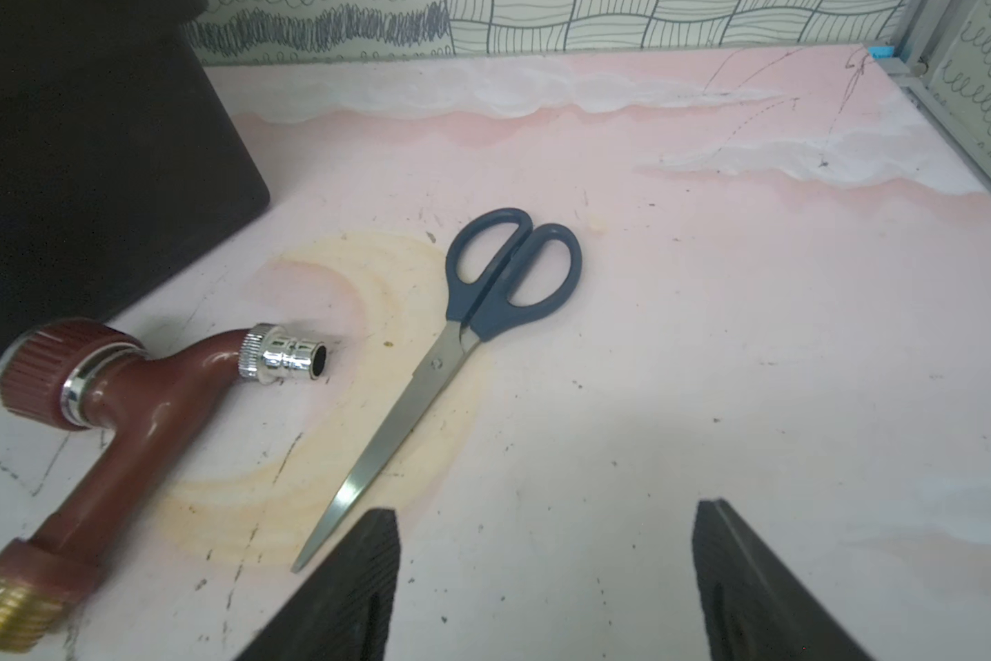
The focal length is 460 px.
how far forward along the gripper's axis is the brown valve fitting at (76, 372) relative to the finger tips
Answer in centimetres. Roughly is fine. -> 7 centimetres.
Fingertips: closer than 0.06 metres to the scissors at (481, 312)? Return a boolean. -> False
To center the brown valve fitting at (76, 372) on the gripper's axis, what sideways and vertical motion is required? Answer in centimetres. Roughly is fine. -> 17 centimetres to the left; 2 centimetres down.
